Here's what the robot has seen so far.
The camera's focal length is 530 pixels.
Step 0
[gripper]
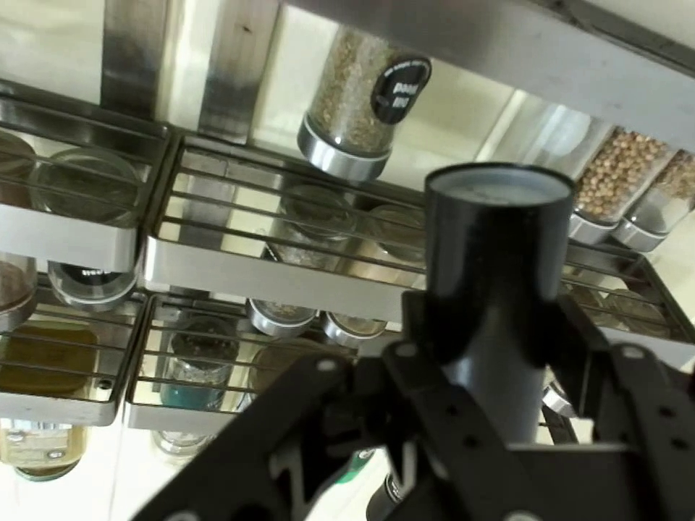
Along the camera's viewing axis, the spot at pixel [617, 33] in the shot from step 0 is 246 millimetres out.
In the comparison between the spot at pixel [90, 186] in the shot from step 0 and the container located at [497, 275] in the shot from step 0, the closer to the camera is the container located at [497, 275] in the shot from step 0.
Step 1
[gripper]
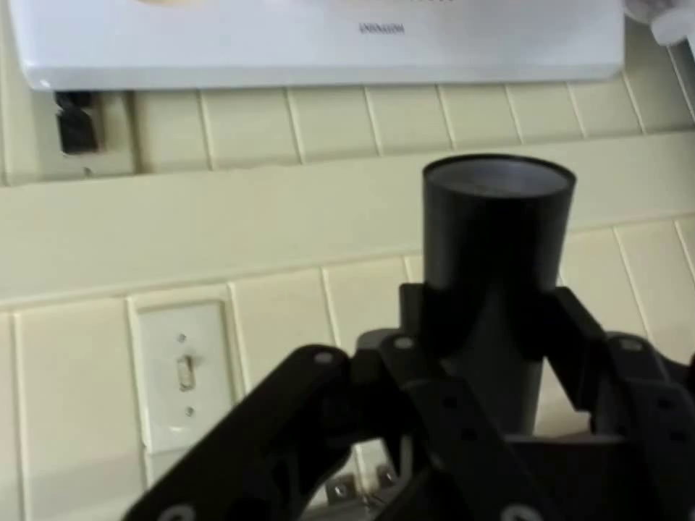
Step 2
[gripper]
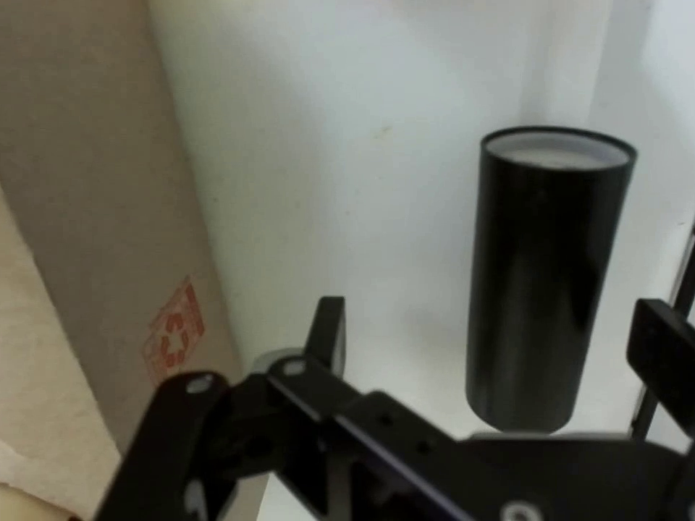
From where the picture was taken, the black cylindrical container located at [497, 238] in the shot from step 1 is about 130 millimetres away.
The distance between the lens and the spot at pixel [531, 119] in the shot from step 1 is 540 millimetres.
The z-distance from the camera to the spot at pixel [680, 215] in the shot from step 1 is 531 millimetres.
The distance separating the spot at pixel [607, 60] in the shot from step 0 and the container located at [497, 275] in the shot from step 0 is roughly 100 millimetres.
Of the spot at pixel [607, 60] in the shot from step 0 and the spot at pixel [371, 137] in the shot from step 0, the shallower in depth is the spot at pixel [607, 60] in the shot from step 0.
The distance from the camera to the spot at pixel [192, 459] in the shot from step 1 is 91 millimetres.
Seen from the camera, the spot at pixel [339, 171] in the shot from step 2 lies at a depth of 173 millimetres.
